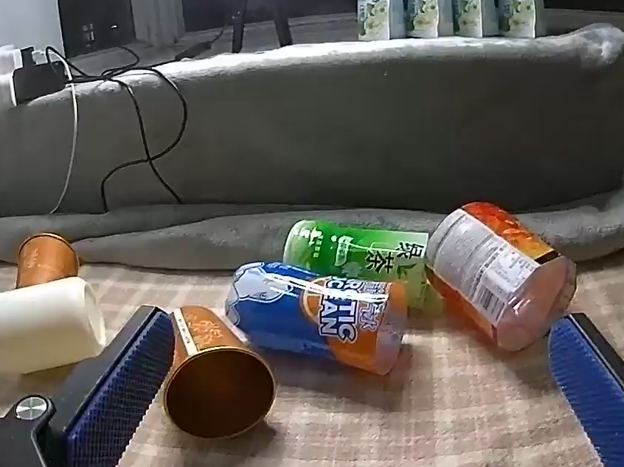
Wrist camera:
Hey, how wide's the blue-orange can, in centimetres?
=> 5.7
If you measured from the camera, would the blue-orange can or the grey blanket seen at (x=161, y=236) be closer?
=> blue-orange can
